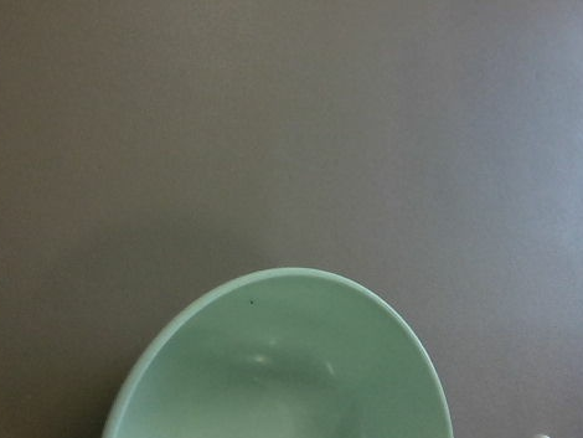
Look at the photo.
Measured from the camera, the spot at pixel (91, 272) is 22.3 cm away.
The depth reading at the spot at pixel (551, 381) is 34.4 cm.
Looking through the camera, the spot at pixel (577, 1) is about 44.8 cm away.
